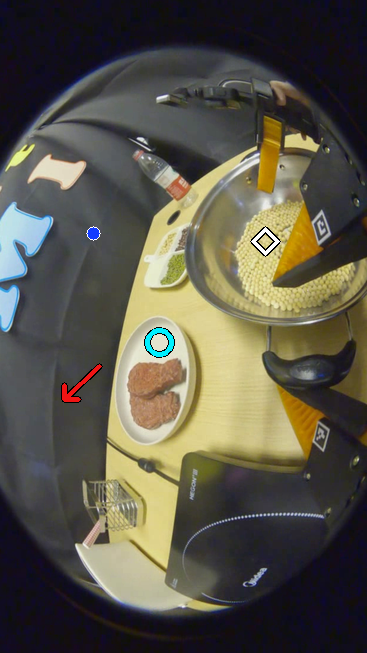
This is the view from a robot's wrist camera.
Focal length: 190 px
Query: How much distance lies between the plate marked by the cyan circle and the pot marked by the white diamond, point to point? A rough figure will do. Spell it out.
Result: Twenty-six centimetres.
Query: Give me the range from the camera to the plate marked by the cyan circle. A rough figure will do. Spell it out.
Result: Thirty-four centimetres.
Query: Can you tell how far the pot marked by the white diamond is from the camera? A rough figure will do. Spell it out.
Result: Twenty-three centimetres.
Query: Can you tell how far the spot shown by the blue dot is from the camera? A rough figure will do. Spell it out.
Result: Fifty-one centimetres.
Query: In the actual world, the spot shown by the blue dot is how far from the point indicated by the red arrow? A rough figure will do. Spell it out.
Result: Fifty-two centimetres.
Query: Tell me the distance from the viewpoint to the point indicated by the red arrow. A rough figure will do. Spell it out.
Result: Thirty-five centimetres.
